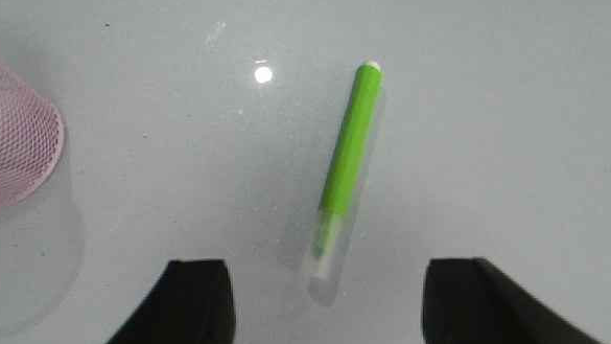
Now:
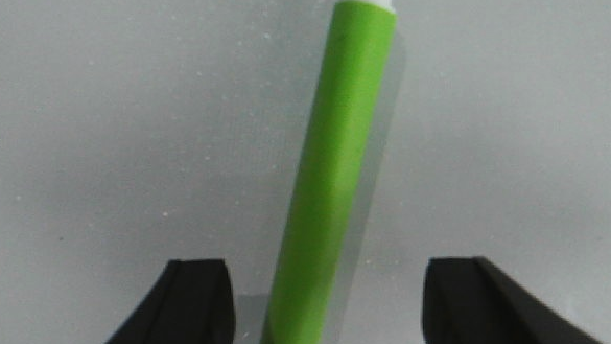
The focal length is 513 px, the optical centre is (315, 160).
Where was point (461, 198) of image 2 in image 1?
[412, 154]
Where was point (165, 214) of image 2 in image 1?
[274, 160]
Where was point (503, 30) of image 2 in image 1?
[428, 88]
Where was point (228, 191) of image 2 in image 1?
[305, 150]
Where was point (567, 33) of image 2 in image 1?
[454, 90]
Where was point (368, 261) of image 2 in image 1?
[369, 182]
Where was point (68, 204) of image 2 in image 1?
[228, 155]
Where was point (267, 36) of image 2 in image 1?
[327, 87]
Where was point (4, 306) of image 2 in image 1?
[187, 202]
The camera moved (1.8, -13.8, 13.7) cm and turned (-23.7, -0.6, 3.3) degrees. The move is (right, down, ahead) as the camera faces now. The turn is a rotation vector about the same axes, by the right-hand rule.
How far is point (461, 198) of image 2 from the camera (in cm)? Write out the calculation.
Match in image 1: (412, 154)
Lens distortion: small
Without the rotation = (412, 154) rotated by (23.7, 0.6, -3.3) degrees = (421, -79)
Parallax in y = -79 - 198 = -277 px
Pixels from centre = -79 - 160 = -239 px
Depth = (focal length × move down - pixels from centre × move ahead) / parallax = (513 × (-13.8) - (-239) × 13.7) / (-277) = (-7079.4 - (-3274.3)) / (-277) = -3805.1 / (-277) = 13.7 cm
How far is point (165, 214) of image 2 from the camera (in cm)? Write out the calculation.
Match in image 1: (274, 160)
Lens distortion: small
Without the rotation = (274, 160) rotated by (23.7, 0.6, -3.3) degrees = (270, -62)
Parallax in y = -62 - 214 = -276 px
Pixels from centre = -62 - 160 = -222 px
Depth = (focal length × move down - pixels from centre × move ahead) / parallax = (513 × (-13.8) - (-222) × 13.7) / (-276) = (-7079.4 - (-3041.4)) / (-276) = -4038 / (-276) = 14.6 cm
